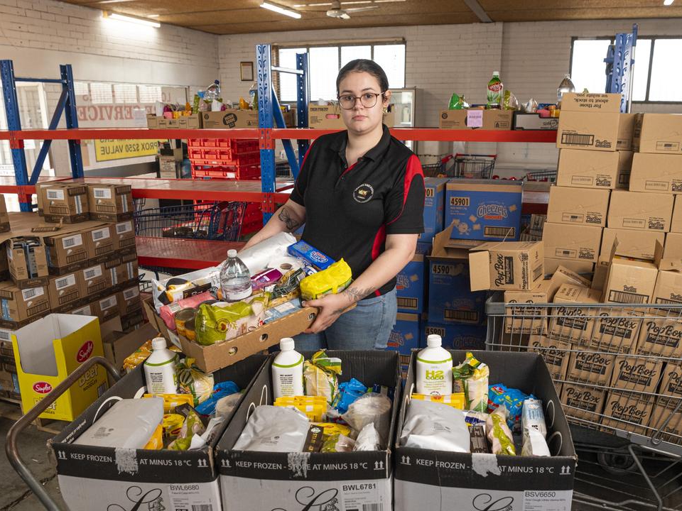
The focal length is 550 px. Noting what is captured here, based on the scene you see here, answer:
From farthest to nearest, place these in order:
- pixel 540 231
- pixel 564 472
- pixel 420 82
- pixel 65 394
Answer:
pixel 420 82 → pixel 540 231 → pixel 65 394 → pixel 564 472

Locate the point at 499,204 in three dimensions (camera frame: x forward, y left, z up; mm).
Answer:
(3548, -1035, 332)

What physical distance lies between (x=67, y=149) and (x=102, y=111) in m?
1.14

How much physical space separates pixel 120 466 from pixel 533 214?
336 centimetres

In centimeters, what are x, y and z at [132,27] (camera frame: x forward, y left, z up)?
(1094, 408, 448)

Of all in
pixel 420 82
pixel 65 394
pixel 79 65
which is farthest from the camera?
pixel 420 82

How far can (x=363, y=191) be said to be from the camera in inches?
80.1

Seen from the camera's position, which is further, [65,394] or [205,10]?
[205,10]

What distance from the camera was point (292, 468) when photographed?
123 centimetres

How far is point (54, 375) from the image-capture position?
3.51 metres

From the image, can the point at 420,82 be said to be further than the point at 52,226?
Yes

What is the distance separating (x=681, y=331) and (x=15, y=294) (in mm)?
3666

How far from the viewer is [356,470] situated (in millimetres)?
1216

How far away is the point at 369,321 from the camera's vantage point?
2.14 m

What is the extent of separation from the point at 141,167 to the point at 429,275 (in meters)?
9.32

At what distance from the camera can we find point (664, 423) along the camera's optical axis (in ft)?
7.25

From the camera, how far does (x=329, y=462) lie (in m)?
1.21

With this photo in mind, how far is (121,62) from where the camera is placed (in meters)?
10.7

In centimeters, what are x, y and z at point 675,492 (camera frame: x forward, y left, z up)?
(273, -171, -121)

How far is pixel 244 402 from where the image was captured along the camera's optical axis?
147 cm

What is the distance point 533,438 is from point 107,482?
1019mm

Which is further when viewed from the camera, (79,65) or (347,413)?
(79,65)

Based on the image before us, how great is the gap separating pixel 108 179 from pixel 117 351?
9.57ft
